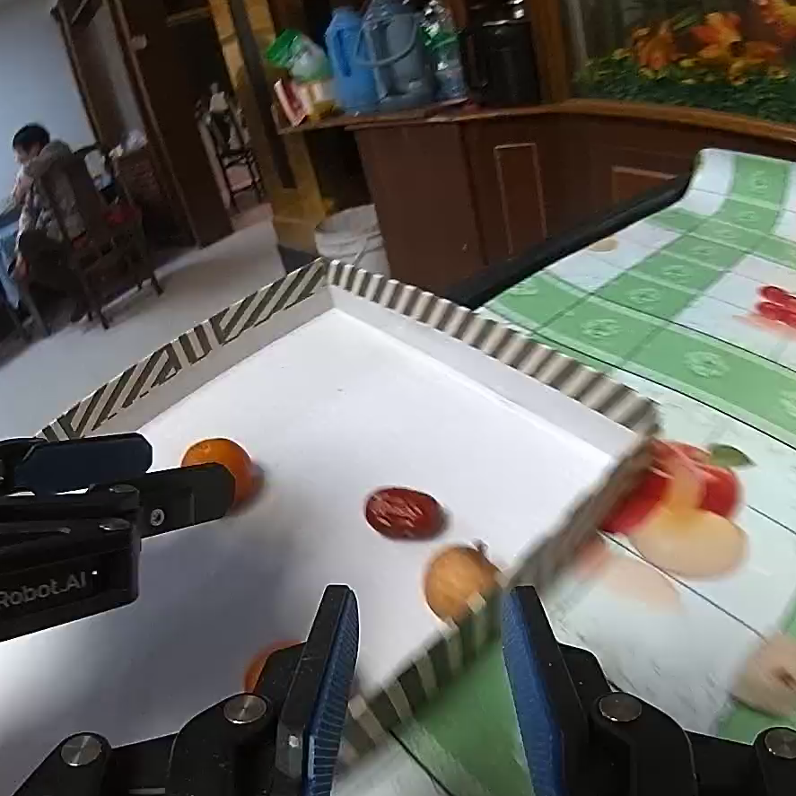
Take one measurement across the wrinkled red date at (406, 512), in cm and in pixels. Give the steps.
Actual size: about 2.9 cm
Opposite edges: (365, 511), (443, 514)
Size in pixels = sqrt((443 - 365)^2 + (514 - 511)^2) = 78 px
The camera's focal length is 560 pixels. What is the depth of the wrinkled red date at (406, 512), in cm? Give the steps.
Distance from the camera = focal length * actual size / size in pixels = 560 * 2.9 / 78 = 20.8 cm
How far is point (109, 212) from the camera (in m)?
2.425
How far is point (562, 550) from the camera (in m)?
0.180
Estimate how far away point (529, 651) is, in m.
0.095
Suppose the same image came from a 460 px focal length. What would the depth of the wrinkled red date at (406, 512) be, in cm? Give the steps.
Distance from the camera = focal length * actual size / size in pixels = 460 * 2.9 / 78 = 17.1 cm
